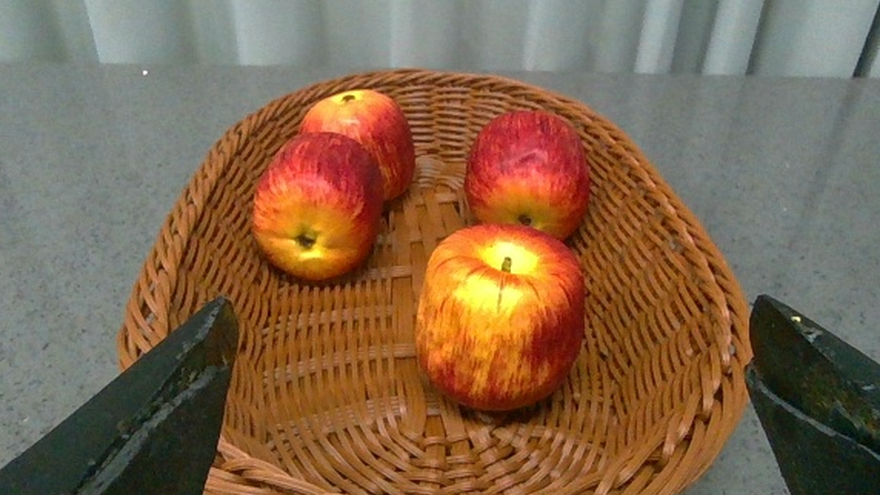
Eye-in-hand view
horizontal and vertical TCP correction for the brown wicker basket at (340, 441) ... left 4.3 centimeters, down 14.1 centimeters
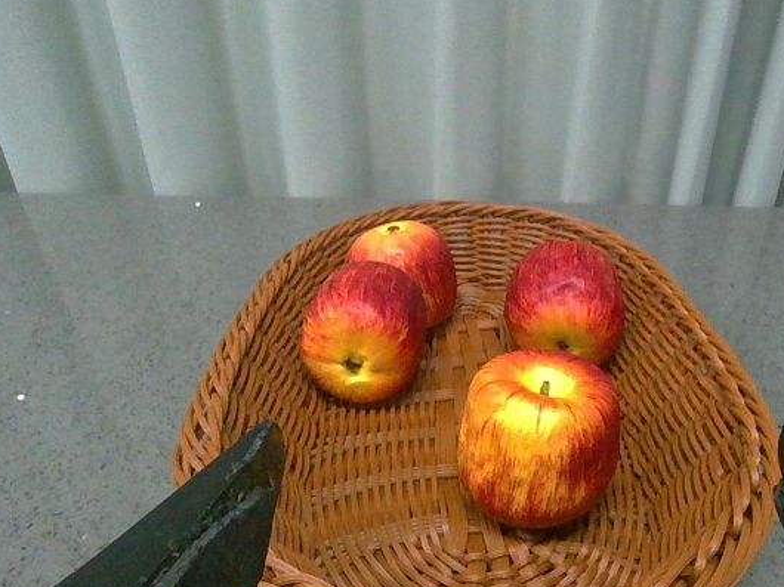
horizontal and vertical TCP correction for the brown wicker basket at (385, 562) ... left 4.3 centimeters, down 14.1 centimeters
